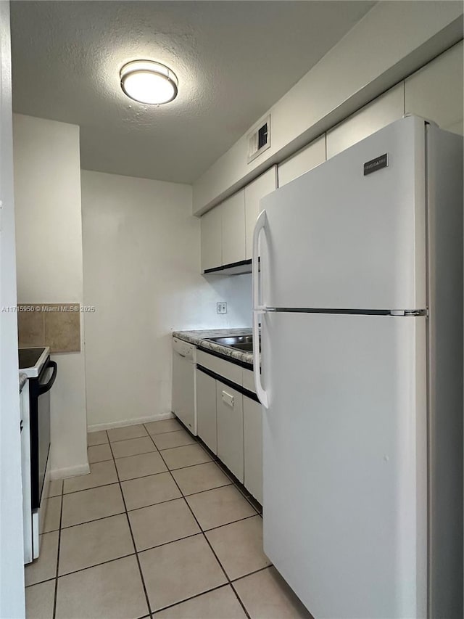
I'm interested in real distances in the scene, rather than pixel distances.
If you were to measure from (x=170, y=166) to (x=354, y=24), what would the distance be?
5.90 feet

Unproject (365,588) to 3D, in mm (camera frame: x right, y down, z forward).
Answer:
(365, 761, 888)

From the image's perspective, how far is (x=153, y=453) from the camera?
2523 millimetres

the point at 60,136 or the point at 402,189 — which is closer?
the point at 402,189

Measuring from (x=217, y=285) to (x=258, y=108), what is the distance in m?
1.76

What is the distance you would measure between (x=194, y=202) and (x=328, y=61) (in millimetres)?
1905

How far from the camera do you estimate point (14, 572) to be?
3.01 feet

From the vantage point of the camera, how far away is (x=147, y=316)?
10.3ft

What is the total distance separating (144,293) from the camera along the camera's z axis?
313 centimetres

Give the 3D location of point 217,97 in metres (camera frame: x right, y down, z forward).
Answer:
(-0.09, -1.22, 1.88)

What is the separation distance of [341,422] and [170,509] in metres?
1.37

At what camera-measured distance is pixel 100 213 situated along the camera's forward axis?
2.94 m

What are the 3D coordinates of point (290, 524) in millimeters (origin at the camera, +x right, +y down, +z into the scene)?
(216, 793, 1203)

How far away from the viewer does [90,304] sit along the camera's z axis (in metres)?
2.92

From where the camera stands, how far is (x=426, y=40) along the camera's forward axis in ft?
3.66

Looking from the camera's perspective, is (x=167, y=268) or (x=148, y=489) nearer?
(x=148, y=489)

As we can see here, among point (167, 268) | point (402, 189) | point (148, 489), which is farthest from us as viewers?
point (167, 268)

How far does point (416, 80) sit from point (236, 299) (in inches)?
95.8

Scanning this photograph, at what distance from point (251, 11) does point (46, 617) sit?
250cm

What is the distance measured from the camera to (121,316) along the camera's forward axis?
3037 mm

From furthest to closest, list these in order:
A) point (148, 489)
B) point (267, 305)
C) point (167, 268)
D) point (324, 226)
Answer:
point (167, 268), point (148, 489), point (267, 305), point (324, 226)

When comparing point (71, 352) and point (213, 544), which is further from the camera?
point (71, 352)

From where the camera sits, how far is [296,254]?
3.76 ft
